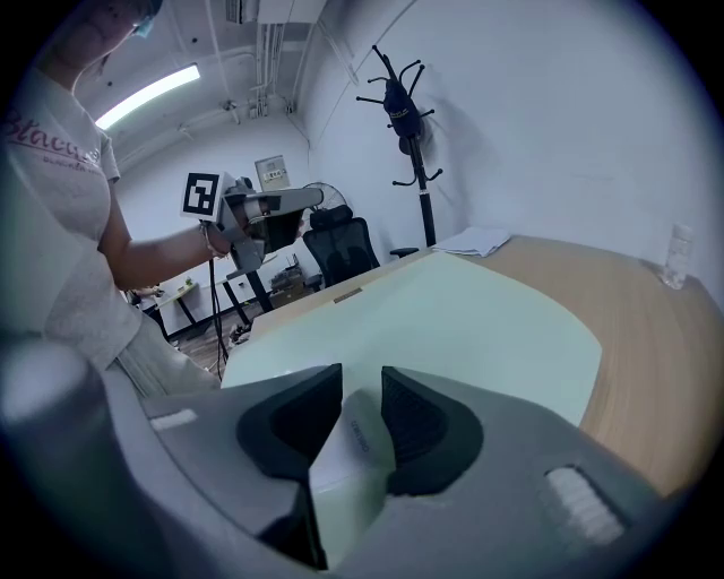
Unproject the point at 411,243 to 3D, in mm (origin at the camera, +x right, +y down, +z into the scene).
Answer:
(359, -294, 1209)

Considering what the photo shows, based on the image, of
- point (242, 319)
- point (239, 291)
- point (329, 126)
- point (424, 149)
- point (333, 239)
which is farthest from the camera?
point (239, 291)

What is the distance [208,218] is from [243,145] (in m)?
3.160

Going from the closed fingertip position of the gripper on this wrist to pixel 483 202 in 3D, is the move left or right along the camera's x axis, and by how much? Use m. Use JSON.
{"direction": "right", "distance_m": 0.553}

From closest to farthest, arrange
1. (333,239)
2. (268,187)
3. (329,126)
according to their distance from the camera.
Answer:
1. (333,239)
2. (329,126)
3. (268,187)

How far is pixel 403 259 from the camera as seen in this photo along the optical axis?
1.947 feet

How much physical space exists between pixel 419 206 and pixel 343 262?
2.123 ft

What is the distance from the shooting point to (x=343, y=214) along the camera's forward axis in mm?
1291

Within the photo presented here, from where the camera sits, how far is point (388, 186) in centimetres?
115.7

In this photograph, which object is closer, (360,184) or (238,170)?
(360,184)

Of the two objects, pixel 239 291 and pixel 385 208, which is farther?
pixel 239 291

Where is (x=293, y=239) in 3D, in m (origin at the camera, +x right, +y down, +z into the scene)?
(-0.114, -0.075, 0.270)

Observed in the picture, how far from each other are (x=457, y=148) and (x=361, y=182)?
1.003m

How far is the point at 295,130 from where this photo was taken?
2.087 m

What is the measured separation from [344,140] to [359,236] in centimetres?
103.6

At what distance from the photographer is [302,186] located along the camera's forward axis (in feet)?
8.036

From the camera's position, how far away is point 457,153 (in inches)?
24.62

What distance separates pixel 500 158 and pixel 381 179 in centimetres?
87.1

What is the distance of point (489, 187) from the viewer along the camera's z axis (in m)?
0.578

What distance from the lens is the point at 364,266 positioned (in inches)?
50.10

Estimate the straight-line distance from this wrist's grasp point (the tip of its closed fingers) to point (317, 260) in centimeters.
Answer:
116.3

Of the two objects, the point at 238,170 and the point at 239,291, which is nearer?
the point at 238,170

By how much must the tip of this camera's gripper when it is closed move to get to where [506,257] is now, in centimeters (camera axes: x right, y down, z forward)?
(41.9, -12.9, 29.7)

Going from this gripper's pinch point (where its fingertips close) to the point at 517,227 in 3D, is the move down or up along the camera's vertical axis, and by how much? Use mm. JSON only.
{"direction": "up", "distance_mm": 282}

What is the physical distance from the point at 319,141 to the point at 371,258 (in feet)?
6.205

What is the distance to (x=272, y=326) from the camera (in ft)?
1.254

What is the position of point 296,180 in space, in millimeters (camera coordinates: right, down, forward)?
(-1037, -1649, 2391)
